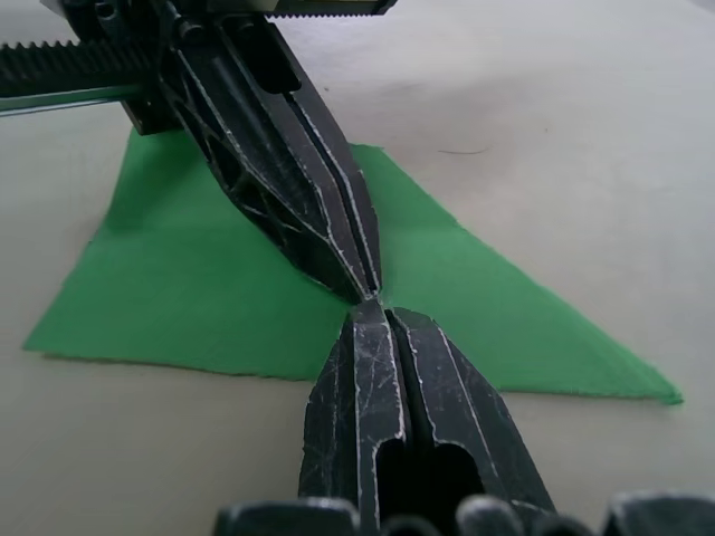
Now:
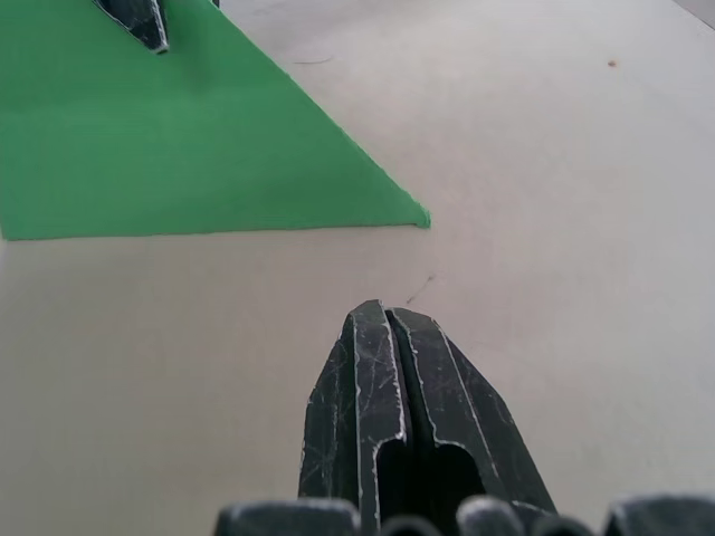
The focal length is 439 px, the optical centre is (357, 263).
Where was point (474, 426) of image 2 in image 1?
on the gripper
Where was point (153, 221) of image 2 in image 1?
[279, 359]
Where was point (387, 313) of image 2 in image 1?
on the gripper
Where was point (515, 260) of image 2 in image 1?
out of view
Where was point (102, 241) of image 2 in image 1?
[196, 381]
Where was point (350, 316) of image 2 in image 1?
on the gripper
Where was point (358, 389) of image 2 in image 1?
on the gripper
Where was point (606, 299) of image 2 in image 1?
out of view
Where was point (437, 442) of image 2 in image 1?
on the gripper
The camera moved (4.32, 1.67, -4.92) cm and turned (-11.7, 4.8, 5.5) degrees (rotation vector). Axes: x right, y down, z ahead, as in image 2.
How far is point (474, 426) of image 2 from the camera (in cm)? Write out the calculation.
Same point in image 1: it moves with the camera, so can't triangulate
Depth ≈ 6.0 cm
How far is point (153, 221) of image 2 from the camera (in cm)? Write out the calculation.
Same point in image 1: (279, 359)
Lens distortion: small
With the camera's turn undone = (279, 359) rotated by (11.7, -4.8, -5.5) degrees = (248, 278)
Shift in x = 248 - 153 = 95 px
Pixels from centre = 248 - 357 = -109 px
Depth = (focal length · move right - pixels from centre · move ahead) / shift = (439 · 4.32 - (-109) · (-4.92)) / 95 = (1896.48 - 536.28) / 95 = 1360.2 / 95 = 14.3 cm
